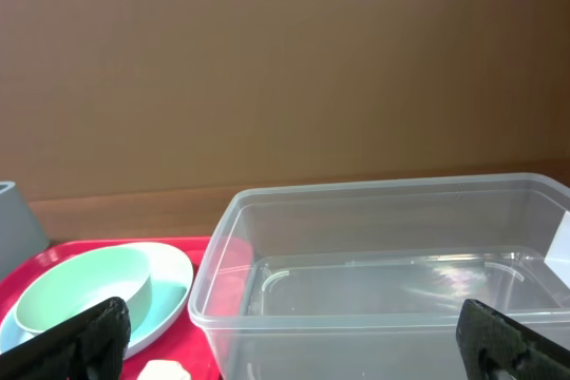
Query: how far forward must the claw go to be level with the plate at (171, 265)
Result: 24.8 centimeters
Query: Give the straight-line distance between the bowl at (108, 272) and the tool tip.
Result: 35.4 centimeters
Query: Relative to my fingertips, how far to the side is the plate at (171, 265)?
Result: 14.2 centimeters to the left
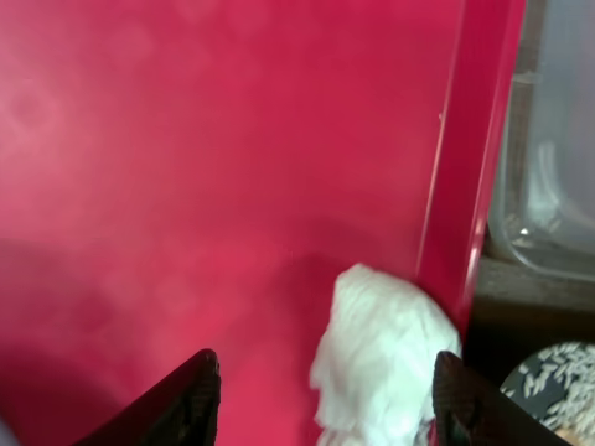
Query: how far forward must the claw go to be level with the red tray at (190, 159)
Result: 6.0 centimeters
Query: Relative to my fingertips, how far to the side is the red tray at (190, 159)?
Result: 4.6 centimeters to the left
